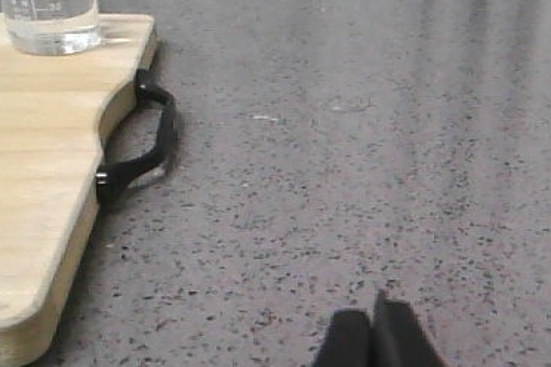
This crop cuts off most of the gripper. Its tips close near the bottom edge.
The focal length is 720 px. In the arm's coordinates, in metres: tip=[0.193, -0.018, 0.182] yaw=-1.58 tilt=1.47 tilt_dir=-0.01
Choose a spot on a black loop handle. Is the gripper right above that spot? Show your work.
Black loop handle: at (114, 176)
Spot straight below the gripper: below the picture
Offset right in the picture ≈ -0.096 m
Offset up in the picture ≈ 0.154 m
Picture right, in the arm's axes = (cos(yaw), sin(yaw)) = (cos(-1.58), sin(-1.58)) = (-0.009, -1.000)
Picture up, in the arm's axes = (-sin(yaw), cos(yaw)) = (1.000, -0.009)
Move = offset right × picture right + offset up × picture up = -0.096 × (-0.009, -1.000) + 0.154 × (1.000, -0.009) = (0.155, 0.095) m
Target = tip + move = (0.193, -0.018) + (0.155, 0.095) = (0.348, 0.077) m
Distance to move = √(0.155² + 0.095²) = 0.182 m
Lined up (within 0.02 m)? 0.182 ≥ 0.02, so no
